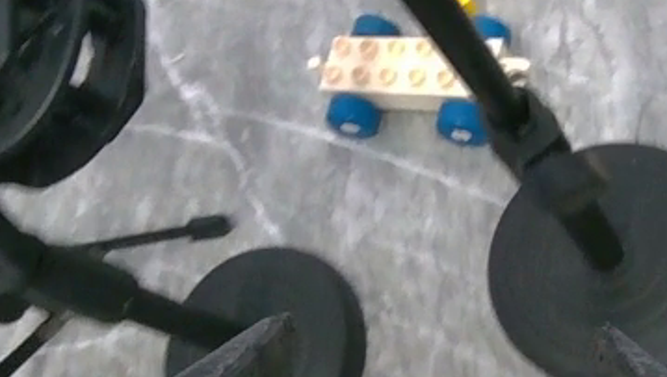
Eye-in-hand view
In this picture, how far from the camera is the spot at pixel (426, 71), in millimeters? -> About 403 millimeters.
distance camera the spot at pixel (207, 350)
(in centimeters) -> About 37.6 centimeters.
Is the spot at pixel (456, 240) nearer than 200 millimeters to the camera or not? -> No.
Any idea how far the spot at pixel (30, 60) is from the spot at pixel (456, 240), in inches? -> About 8.3 inches.
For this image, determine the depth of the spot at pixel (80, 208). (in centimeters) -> About 52.1 centimeters.
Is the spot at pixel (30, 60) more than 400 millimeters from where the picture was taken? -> No.
